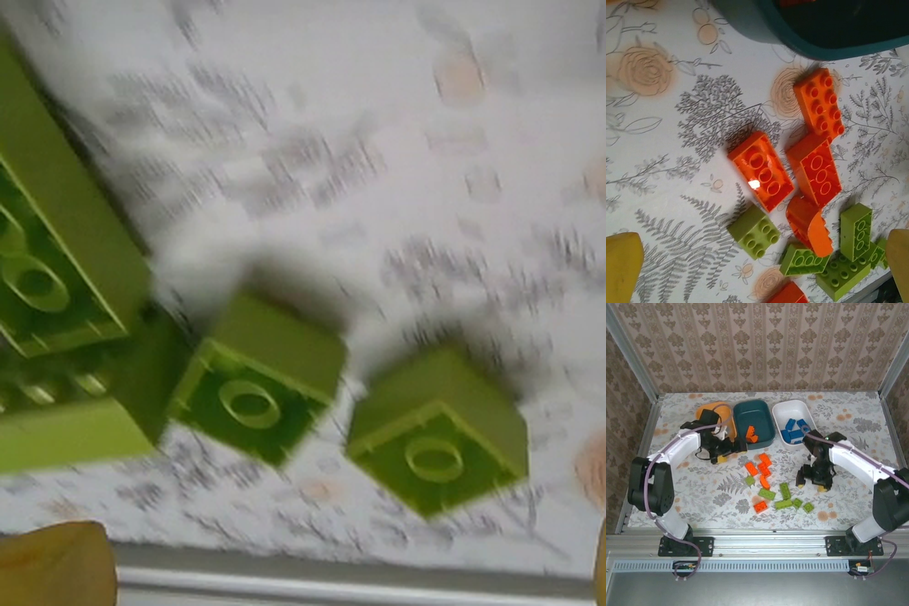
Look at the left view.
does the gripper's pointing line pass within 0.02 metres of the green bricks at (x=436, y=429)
No
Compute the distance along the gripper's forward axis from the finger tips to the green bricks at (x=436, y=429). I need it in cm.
6.5 centimetres
